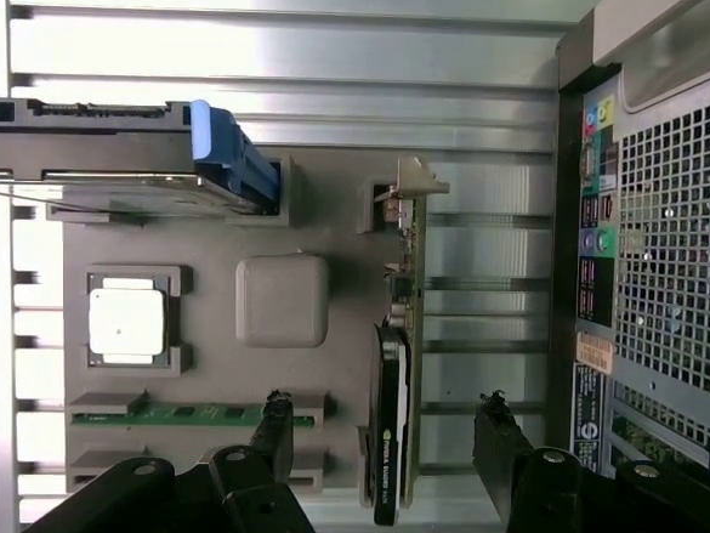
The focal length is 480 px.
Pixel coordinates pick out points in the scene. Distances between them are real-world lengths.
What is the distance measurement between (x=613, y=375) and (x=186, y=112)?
0.764ft

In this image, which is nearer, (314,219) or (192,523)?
(192,523)

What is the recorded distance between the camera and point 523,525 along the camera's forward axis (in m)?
0.077

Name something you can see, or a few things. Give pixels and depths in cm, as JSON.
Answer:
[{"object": "gpu", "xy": [392, 437], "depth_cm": 22.0}]

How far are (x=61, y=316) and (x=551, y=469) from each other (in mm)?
298

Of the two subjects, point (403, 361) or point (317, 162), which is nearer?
point (403, 361)

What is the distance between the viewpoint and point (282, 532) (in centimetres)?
7.5

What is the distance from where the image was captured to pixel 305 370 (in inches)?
11.57

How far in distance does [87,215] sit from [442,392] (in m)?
0.228

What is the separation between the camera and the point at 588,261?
0.271 m

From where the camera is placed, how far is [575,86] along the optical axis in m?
0.269

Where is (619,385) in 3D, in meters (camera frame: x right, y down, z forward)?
(0.154, 0.069, 0.273)

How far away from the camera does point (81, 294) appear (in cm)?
28.7

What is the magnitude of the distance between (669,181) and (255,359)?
0.774ft

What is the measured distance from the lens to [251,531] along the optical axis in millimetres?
75

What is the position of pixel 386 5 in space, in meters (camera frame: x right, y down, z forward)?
(0.019, -0.160, 0.290)

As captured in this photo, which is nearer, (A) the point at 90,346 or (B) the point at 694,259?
(B) the point at 694,259

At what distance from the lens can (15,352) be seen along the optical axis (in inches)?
11.69
